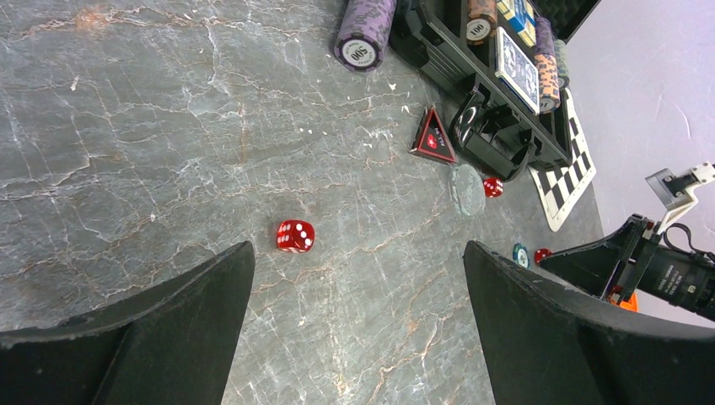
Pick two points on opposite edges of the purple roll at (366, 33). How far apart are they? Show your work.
Physical size ≈ 3.7 cm
Edge pixels: (340, 27), (387, 38)
Size in pixels = sqrt((387 - 340)^2 + (38 - 27)^2) = 48 px
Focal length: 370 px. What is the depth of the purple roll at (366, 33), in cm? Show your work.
Depth = focal length * physical size / size in pixels = 370 * 3.7 / 48 = 28.5 cm
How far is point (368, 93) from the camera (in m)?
0.318
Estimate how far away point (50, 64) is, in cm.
16.8
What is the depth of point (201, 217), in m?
0.202
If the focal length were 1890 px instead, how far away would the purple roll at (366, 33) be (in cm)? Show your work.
Depth = focal length * physical size / size in pixels = 1890 * 3.7 / 48 = 145.7 cm
